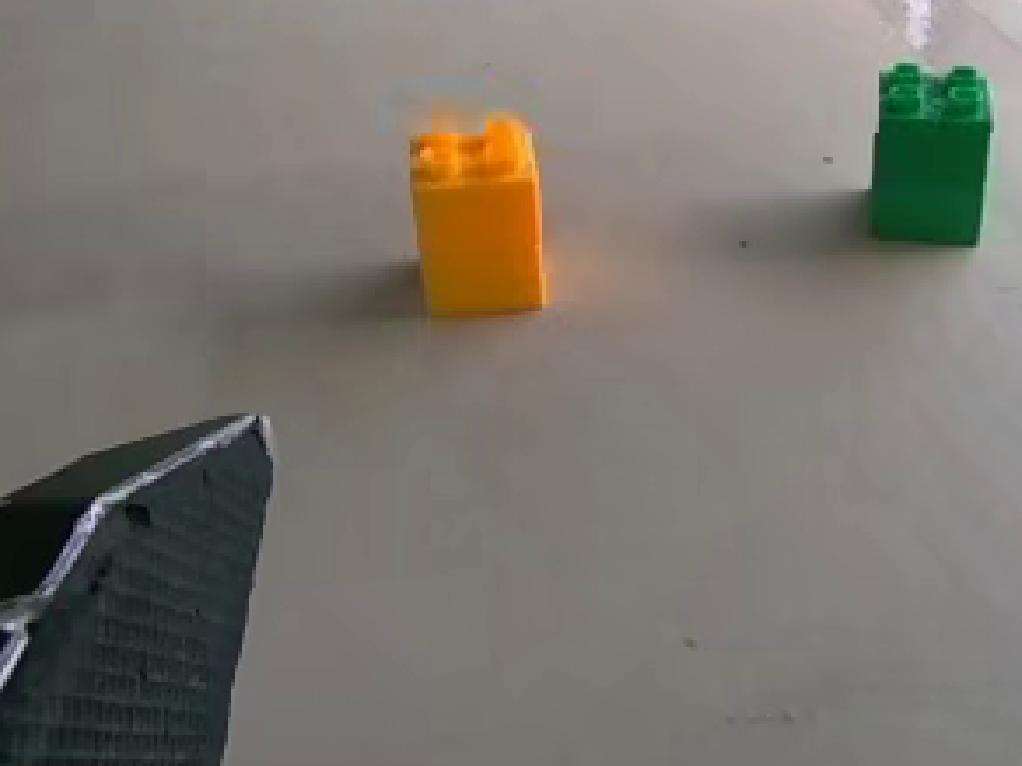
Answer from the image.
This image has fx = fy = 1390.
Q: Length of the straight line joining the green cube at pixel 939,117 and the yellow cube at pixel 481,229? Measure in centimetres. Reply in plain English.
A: Close to 12.5 centimeters.
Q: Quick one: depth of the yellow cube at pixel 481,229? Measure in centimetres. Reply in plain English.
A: 34.3 centimeters, roughly.
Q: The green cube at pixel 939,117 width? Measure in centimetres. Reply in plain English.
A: Somewhere near 3.0 centimeters.
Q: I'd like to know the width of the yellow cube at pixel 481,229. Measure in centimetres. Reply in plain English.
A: About 3.0 centimeters.
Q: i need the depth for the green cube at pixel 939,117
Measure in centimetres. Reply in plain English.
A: Roughly 36.8 centimeters.
